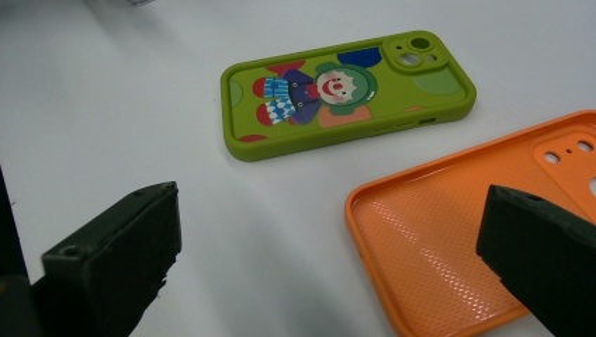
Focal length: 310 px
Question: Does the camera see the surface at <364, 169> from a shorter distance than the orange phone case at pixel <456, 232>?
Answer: No

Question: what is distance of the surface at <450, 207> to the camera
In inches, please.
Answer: 6.0in

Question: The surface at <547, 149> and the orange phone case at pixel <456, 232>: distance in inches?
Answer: 3.0in

